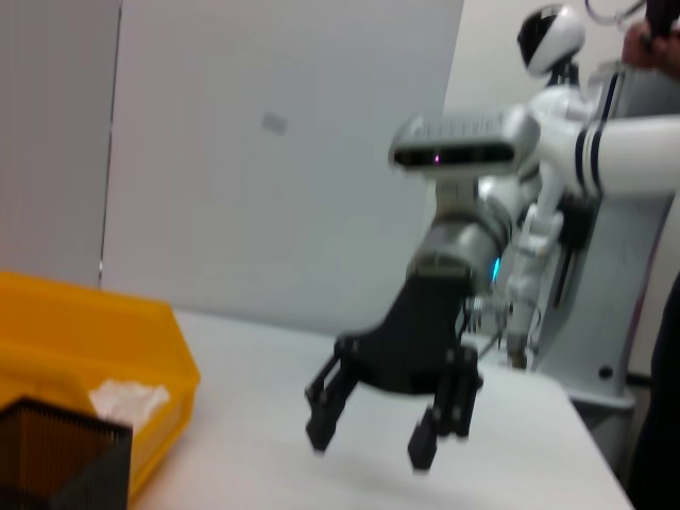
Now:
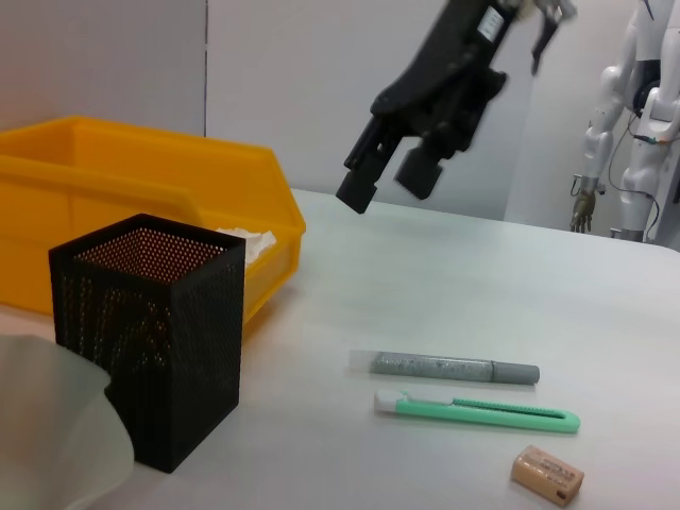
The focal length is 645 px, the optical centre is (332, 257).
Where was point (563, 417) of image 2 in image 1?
out of view
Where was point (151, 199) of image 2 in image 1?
[36, 375]
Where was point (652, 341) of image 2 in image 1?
[529, 489]
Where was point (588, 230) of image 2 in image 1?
[479, 328]
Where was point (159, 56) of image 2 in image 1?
[58, 189]
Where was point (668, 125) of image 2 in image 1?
[546, 239]
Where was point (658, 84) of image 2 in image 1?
[536, 202]
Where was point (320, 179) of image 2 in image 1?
[219, 303]
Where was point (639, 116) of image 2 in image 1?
[520, 229]
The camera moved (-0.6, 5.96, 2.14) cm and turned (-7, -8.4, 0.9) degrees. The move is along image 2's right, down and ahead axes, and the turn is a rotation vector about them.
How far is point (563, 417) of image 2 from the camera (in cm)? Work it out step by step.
Same point in image 1: out of view, so can't triangulate
Estimated depth ≈ 40.6 cm
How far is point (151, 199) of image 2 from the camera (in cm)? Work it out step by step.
Same point in image 1: (36, 375)
Lens distortion: small
With the camera's turn undone = (36, 375) rotated by (7, 8.4, -0.9) degrees = (149, 294)
Shift in y = 294 - 199 = 95 px
Pixels from centre = 294 - 257 = 37 px
Depth = (focal length · move down - pixels from centre · move ahead) / shift = (645 · 5.96 - 37 · 2.14) / 95 = (3844.2 - 79.18) / 95 = 3765.02 / 95 = 39.6 cm
